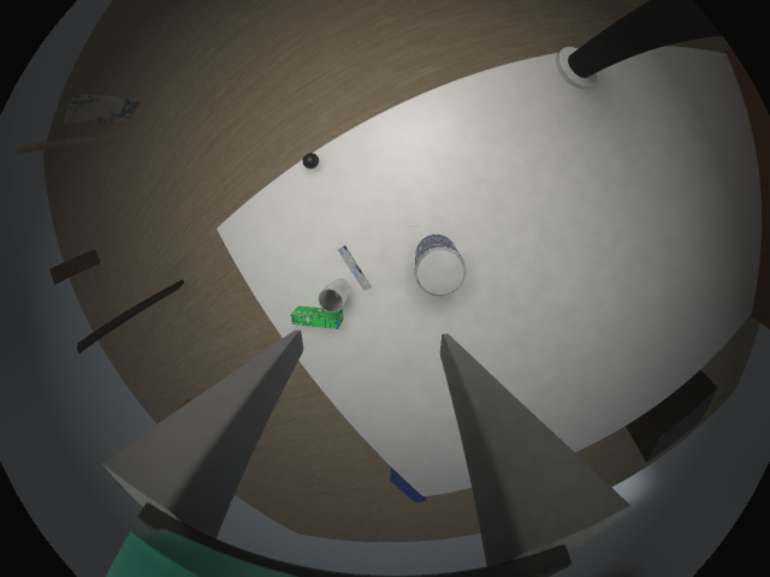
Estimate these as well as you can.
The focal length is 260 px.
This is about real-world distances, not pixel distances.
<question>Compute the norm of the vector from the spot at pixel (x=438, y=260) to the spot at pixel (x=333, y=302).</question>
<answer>Approximately 225 millimeters</answer>
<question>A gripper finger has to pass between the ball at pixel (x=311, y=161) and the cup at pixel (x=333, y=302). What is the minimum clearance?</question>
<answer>Approximately 210 millimeters</answer>
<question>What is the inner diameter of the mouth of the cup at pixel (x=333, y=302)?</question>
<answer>Approximately 42 millimeters</answer>
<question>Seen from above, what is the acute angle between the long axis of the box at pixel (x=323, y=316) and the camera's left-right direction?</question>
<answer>Approximately 1 degree</answer>
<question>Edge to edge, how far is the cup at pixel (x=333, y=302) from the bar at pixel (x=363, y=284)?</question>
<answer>Approximately 18 millimeters</answer>
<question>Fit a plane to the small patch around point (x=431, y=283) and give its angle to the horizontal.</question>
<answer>Approximately 1 degree</answer>
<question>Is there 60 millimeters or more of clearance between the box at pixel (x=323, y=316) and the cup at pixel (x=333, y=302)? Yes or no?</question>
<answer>No</answer>
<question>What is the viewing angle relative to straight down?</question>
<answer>Approximately 23 degrees</answer>
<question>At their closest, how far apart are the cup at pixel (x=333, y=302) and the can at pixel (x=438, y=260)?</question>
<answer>Approximately 133 millimeters</answer>
